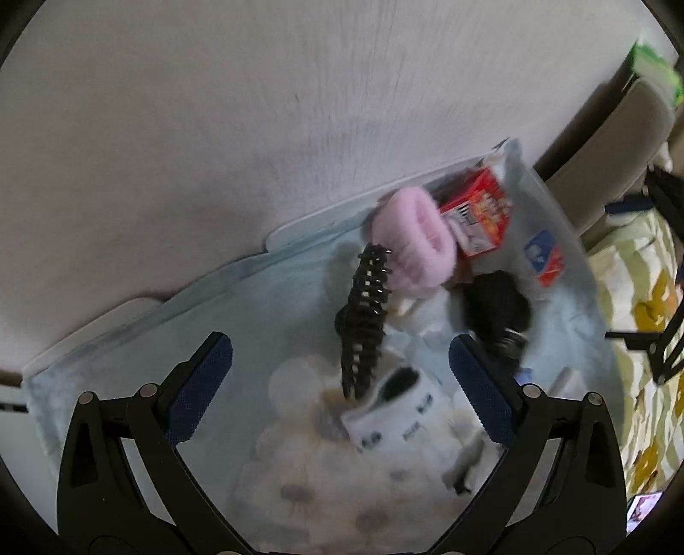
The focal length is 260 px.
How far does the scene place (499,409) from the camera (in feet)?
0.20

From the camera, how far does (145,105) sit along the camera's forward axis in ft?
0.24

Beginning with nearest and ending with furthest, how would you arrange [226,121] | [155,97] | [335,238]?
1. [155,97]
2. [226,121]
3. [335,238]

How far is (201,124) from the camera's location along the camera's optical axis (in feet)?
0.34

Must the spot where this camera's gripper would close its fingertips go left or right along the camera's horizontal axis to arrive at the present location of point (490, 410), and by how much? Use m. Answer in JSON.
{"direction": "right", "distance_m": 0.049}

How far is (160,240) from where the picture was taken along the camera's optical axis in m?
0.14

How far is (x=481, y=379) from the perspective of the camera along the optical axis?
0.07 meters

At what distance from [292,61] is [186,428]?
0.526 feet

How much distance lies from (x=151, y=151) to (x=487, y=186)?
23.7cm

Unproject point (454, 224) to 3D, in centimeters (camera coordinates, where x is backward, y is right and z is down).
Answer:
(-19.0, 8.9, -3.8)

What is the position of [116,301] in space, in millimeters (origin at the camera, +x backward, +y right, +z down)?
(-138, -162, 21)

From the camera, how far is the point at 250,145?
13.1cm

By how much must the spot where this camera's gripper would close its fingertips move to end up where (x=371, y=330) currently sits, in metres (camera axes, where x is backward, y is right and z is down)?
(-0.016, 0.018, -0.002)

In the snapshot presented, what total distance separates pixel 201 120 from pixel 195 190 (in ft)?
0.15

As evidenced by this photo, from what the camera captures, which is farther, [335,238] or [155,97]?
[335,238]

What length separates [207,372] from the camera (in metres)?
0.08

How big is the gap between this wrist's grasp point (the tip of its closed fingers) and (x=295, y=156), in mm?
115

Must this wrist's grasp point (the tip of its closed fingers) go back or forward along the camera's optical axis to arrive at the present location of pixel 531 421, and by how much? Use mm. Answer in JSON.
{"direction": "back", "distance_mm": 81}

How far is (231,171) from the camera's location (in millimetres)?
138

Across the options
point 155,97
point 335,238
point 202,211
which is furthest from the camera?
point 335,238

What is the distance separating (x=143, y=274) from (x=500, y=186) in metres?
0.30

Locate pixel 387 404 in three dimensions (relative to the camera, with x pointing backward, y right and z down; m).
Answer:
(-0.131, 0.026, 0.073)

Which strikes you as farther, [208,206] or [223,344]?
[208,206]

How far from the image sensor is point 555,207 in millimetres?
173

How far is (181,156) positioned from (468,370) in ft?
0.55

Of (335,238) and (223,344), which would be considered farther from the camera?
(335,238)

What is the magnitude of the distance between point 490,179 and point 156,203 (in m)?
0.25
